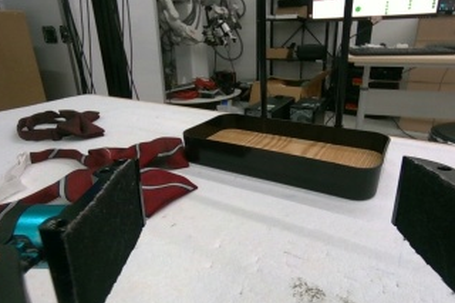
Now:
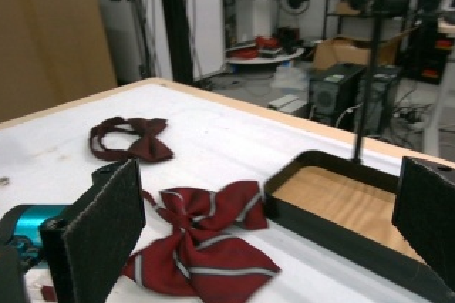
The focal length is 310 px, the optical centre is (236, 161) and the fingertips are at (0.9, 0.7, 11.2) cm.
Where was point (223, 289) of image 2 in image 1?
[145, 198]
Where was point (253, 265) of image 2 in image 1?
[172, 181]
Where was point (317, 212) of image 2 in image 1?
[234, 142]
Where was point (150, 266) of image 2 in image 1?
[72, 186]
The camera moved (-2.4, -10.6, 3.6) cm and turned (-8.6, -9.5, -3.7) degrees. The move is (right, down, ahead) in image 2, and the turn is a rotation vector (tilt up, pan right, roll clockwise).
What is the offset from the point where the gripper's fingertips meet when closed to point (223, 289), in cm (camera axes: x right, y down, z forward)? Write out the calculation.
Match in image 1: (145, 198)
Lens distortion: small
Corrected for the turn = (145, 198) rotated by (8.6, 9.5, 3.7) degrees = (198, 147)
Disparity in y = 147 − 289 = -142 px
Pixels from centre = 147 − 161 = -14 px
Depth = (focal length × move down − pixels from centre × move ahead) ÷ disparity = (310 × (-10.6) − (-14) × 3.6) ÷ (-142) = (-3286 − (-50.4)) ÷ (-142) = -3235.6 ÷ (-142) = 22.8 cm
Right of the camera = (x − centre x) × depth ÷ focal length = (223 − 236) × 22.8 ÷ 310 = -1.0 cm
Down from the camera = (y − centre y) × depth ÷ focal length = (289 − 161) × 22.8 ÷ 310 = 9.4 cm
From the fingertips = (right, down, depth) − fingertips = (-1.0, 9.4, 22.8) − (0.9, 0.7, 11.2) = (-1.9, 8.7, 11.6) cm
Would the fingertips close on that exact spot? no
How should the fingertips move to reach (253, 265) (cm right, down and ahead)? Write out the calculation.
Match in image 1: (172, 181)
Lens distortion: small
Corrected for the turn = (172, 181) rotated by (8.6, 9.5, 3.7) degrees = (225, 132)
Disparity in y = 132 − 265 = -133 px
Pixels from centre = 132 − 161 = -29 px
Depth = (focal length × move down − pixels from centre × move ahead) ÷ disparity = (310 × (-10.6) − (-29) × 3.6) ÷ (-133) = (-3286 − (-104.4)) ÷ (-133) = -3181.6 ÷ (-133) = 23.9 cm
Right of the camera = (x − centre x) × depth ÷ focal length = (253 − 236) × 23.9 ÷ 310 = 1.3 cm
Down from the camera = (y − centre y) × depth ÷ focal length = (265 − 161) × 23.9 ÷ 310 = 8.0 cm
From the fingertips = (right, down, depth) − fingertips = (1.3, 8.0, 23.9) − (0.9, 0.7, 11.2) = (0.4, 7.3, 12.7) cm
Would the fingertips close on that exact spot? no
